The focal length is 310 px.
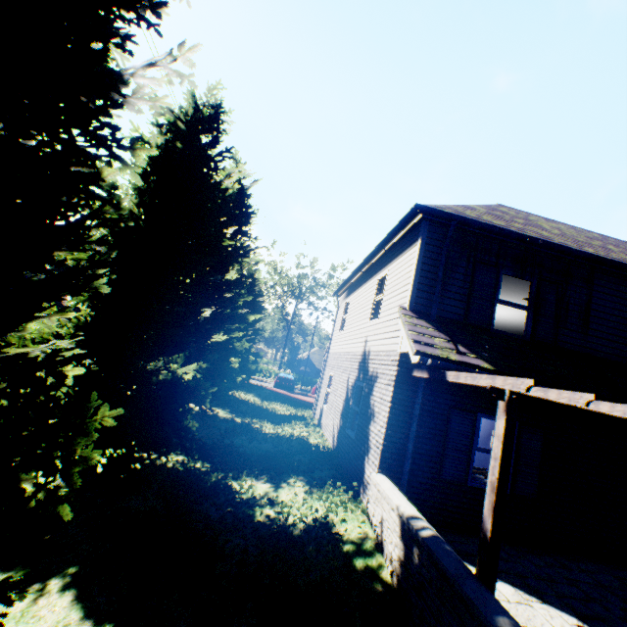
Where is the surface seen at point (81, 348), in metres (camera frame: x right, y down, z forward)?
(-5.18, 0.78, 7.02)

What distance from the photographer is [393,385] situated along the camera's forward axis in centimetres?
704

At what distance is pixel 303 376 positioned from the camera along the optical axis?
1976 inches

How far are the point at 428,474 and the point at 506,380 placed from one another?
12.6 ft

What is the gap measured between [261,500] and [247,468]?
209 centimetres

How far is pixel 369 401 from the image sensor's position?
27.3 feet

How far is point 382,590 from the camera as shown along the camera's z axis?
4859mm

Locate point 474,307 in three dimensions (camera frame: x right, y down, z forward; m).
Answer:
(3.85, -0.15, 7.48)

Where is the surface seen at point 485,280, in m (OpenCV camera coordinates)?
(4.17, -0.80, 7.60)

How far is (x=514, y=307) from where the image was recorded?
768 cm

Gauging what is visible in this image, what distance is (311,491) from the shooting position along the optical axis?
23.4ft

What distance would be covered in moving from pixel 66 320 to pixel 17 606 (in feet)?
19.4

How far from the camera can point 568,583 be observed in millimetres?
5695

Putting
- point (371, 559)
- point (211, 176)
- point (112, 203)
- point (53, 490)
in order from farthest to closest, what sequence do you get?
point (211, 176) → point (371, 559) → point (112, 203) → point (53, 490)

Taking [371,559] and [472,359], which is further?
[472,359]

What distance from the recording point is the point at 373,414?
7.79m

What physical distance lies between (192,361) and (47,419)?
8260mm

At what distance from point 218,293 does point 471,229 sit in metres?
10.8

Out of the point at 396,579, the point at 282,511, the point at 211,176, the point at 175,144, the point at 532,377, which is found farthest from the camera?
the point at 211,176

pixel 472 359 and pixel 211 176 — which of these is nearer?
pixel 472 359

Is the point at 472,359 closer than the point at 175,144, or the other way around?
the point at 472,359

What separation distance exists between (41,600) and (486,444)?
14.3 meters

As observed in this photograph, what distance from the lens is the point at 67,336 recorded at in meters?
7.82
